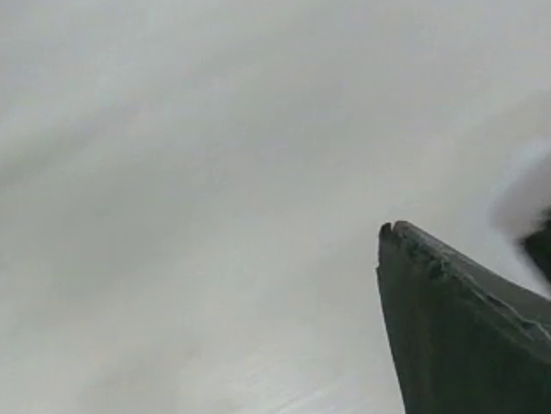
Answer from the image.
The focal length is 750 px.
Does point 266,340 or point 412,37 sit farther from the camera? point 412,37
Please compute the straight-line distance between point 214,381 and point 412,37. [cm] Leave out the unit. 23.7
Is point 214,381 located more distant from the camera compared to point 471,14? No.
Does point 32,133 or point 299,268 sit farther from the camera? point 32,133
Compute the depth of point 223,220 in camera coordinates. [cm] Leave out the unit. 43.7
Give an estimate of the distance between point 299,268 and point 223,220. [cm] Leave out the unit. 5.5
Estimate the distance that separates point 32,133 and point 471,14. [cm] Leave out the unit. 29.4
